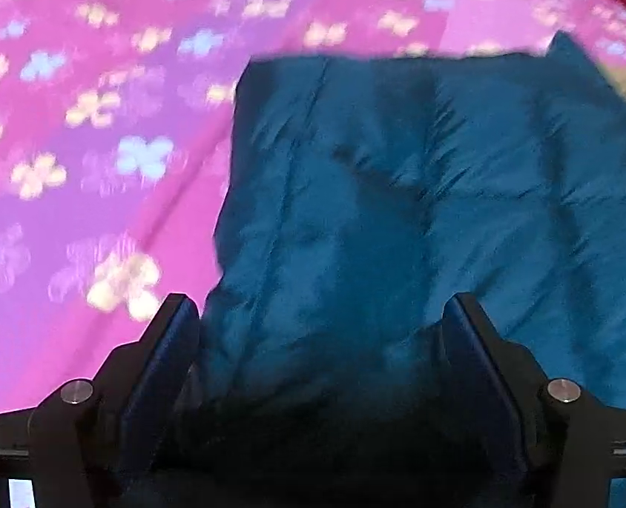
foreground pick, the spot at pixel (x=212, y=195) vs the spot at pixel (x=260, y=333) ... the spot at pixel (x=260, y=333)
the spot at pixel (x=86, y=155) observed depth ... 25.8 cm
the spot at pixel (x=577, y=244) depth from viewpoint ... 15.7 cm
